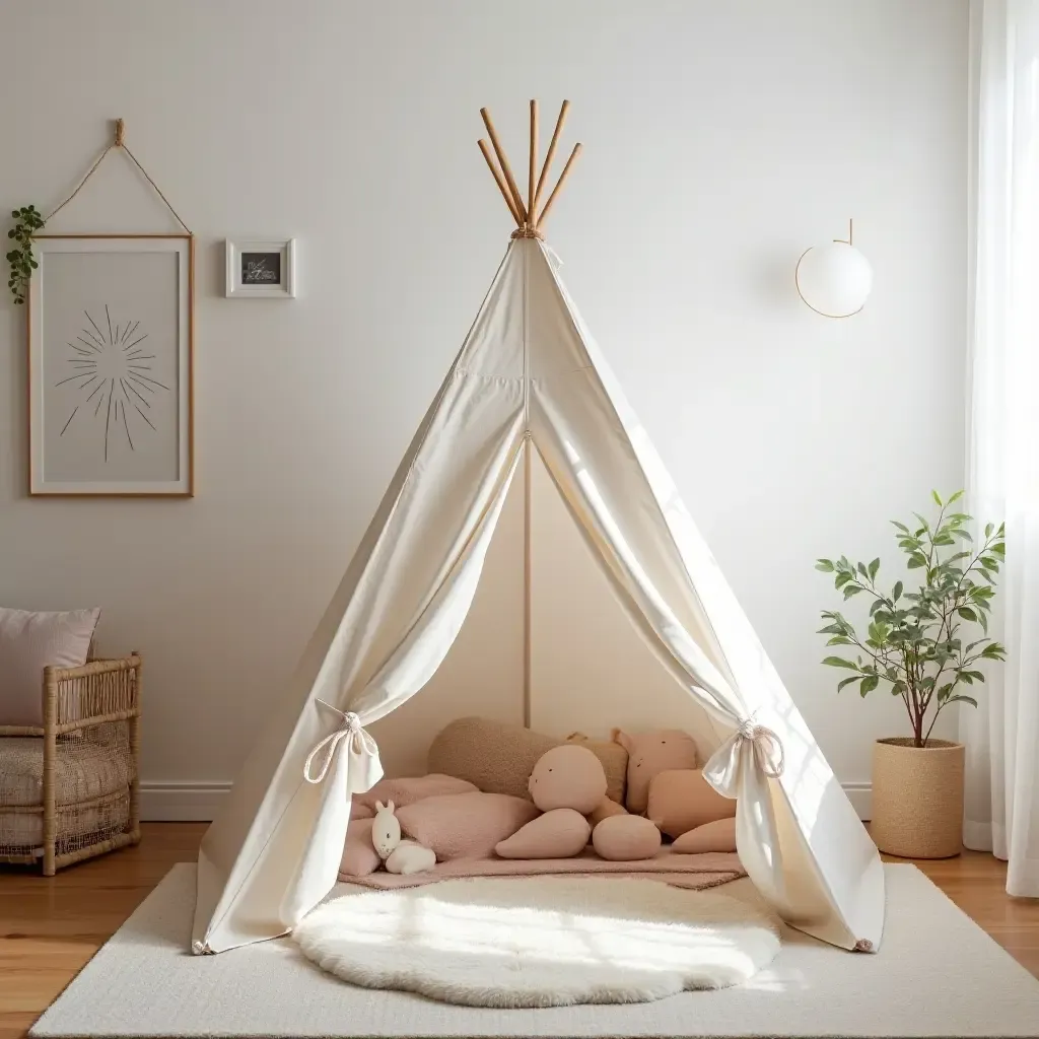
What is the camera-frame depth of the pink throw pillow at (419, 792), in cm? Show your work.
Opposite edges: (349, 817), (475, 786)
Real span across the line of sight: about 37.6 cm
Span in the image = sqrt((475 - 349)^2 + (817 - 786)^2) = 130 px
Focal length: about 1200 px
Distance = focal length * real span / span in the image = 1200 * 37.6 / 130 = 347.1 cm
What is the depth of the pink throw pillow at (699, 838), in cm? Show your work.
Opposite edges: (672, 843), (735, 841)
Real span across the line of sight: about 17.4 cm
Span in the image = sqrt((735 - 672)^2 + (843 - 841)^2) = 63 px
Distance = focal length * real span / span in the image = 1200 * 17.4 / 63 = 331.4 cm
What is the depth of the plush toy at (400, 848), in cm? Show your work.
Opposite edges: (376, 801), (431, 869)
Real span across the line of sight: about 22.8 cm
Span in the image = sqrt((431 - 376)^2 + (869 - 801)^2) = 87 px
Distance = focal length * real span / span in the image = 1200 * 22.8 / 87 = 314.5 cm
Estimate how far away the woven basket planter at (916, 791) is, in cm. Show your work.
Opposite edges: (911, 738), (911, 859)
Real span across the line of sight: about 35.7 cm
Span in the image = 859 - 738 = 121 px
Distance = focal length * real span / span in the image = 1200 * 35.7 / 121 = 354.0 cm
